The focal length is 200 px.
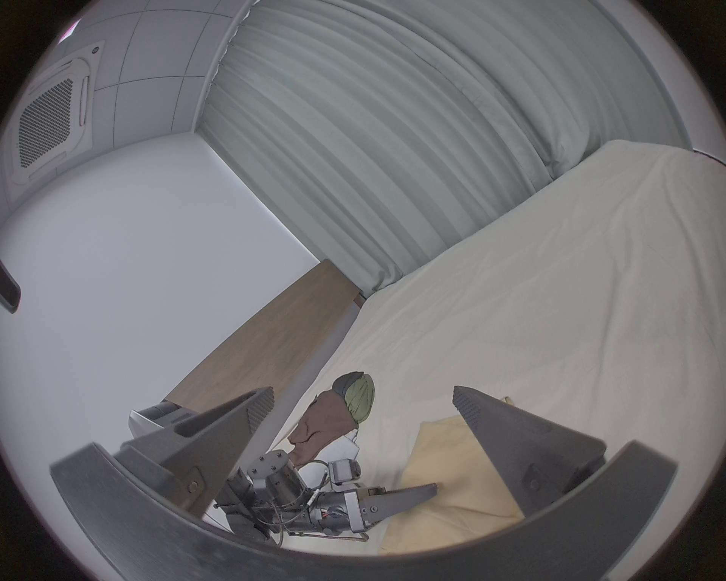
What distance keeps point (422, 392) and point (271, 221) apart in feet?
5.24

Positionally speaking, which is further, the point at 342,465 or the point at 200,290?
the point at 200,290

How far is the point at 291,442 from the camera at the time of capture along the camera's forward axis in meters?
0.54

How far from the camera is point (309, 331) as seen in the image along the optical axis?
1.19 metres

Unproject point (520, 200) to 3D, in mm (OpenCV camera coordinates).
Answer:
(875, -501, 839)

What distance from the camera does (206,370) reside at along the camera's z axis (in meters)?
0.74

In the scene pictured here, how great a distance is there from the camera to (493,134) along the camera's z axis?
2.320 feet

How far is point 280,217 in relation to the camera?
57.74 inches

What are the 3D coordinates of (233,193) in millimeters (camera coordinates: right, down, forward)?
(-1064, -807, 1343)

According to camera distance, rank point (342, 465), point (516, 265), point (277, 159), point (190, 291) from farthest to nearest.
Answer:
point (277, 159)
point (190, 291)
point (516, 265)
point (342, 465)

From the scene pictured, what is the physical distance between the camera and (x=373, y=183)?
1105 millimetres

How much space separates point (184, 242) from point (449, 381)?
5.051 feet

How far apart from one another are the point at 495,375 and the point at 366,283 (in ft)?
4.02

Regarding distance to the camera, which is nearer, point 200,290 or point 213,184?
point 200,290

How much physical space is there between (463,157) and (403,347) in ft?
3.28

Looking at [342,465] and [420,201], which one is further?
[420,201]

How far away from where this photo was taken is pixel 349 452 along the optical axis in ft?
1.34

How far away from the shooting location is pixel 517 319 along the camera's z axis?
0.38 metres

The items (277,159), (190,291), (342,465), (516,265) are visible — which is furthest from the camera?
(277,159)

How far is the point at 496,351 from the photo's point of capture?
0.36 meters

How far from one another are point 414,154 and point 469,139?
1.024 feet

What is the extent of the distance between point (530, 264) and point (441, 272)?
485mm

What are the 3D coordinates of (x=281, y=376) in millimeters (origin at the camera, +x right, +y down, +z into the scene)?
(-431, 452, 948)
